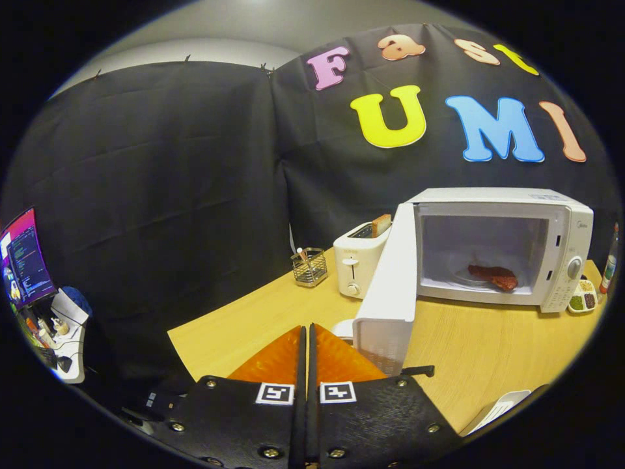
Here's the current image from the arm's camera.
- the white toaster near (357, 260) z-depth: 45.5 cm
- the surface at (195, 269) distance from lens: 80.2 cm
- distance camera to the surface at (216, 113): 78.3 cm
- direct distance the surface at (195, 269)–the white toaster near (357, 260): 69.7 cm
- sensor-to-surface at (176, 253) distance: 74.4 cm
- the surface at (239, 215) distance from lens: 92.1 cm
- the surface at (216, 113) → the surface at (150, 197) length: 53.9 cm
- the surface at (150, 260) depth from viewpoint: 67.1 cm
